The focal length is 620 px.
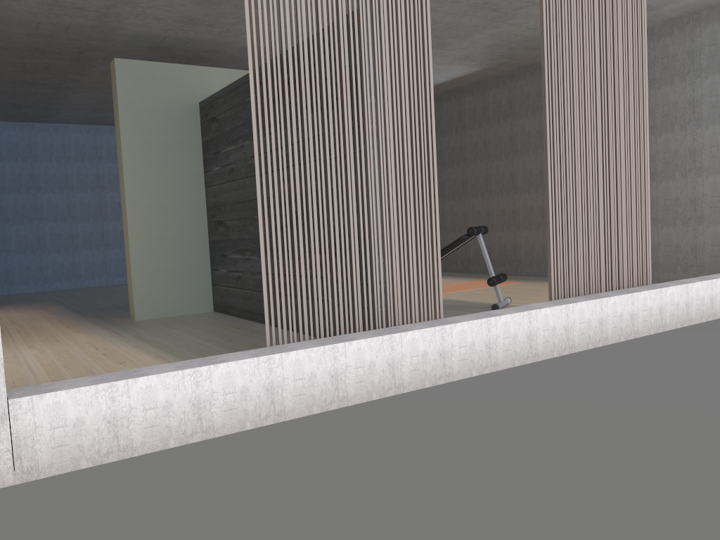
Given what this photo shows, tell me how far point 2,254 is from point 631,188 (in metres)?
9.49

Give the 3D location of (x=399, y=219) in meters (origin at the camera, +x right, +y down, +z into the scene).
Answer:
(0.21, -0.27, 3.39)

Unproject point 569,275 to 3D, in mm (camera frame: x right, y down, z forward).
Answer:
(1401, 40, 4177)

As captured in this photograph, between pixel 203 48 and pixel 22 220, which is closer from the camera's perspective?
pixel 203 48

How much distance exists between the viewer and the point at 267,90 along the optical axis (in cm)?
499

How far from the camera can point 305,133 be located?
10.0 ft

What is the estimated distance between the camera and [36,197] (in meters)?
10.3

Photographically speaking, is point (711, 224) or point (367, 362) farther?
point (711, 224)

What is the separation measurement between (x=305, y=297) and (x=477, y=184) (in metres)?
6.51

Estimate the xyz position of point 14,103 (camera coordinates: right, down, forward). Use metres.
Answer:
(-4.84, -2.33, 8.73)

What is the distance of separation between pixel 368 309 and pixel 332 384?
1.12 meters

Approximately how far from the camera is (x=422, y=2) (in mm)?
3430

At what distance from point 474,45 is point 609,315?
4105 mm

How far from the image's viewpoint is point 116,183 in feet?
35.8

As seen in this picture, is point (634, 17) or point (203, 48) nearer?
point (634, 17)

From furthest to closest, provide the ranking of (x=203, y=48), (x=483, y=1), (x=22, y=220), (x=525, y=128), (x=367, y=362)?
1. (x=22, y=220)
2. (x=525, y=128)
3. (x=203, y=48)
4. (x=483, y=1)
5. (x=367, y=362)

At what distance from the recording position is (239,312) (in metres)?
5.89

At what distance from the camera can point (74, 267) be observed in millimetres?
10596

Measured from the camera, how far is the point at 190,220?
20.8 ft

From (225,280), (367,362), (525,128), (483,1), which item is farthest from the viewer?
(525,128)

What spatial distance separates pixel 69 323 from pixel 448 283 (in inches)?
176

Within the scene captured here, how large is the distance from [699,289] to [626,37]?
192 centimetres

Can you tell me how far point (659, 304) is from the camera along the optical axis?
14.3 ft
